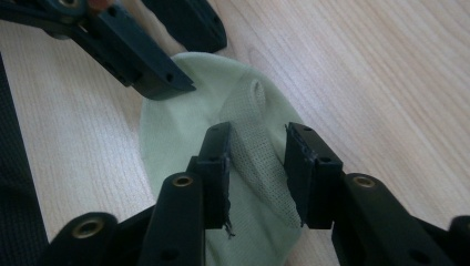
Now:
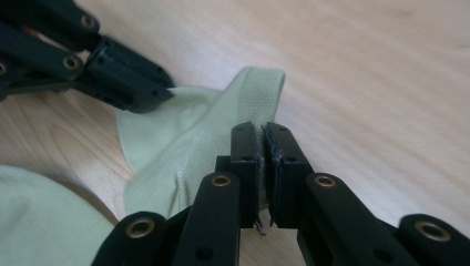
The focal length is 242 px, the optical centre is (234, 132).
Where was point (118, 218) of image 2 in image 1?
hidden
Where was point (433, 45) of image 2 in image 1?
out of view
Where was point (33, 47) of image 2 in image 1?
moved
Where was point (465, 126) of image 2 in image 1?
out of view
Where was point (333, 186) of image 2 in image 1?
on the gripper
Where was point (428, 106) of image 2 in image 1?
out of view
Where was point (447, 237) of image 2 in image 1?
on the gripper
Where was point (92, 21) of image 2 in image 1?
moved
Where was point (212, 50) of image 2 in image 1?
[427, 28]
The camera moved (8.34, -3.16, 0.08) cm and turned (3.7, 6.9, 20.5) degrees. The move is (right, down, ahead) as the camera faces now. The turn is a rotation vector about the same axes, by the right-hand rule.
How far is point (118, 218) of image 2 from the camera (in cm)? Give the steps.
Same point in image 1: hidden, so can't triangulate
Estimated depth: about 11.0 cm
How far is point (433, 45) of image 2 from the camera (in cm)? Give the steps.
Same point in image 1: out of view, so can't triangulate
Estimated depth: about 15.8 cm
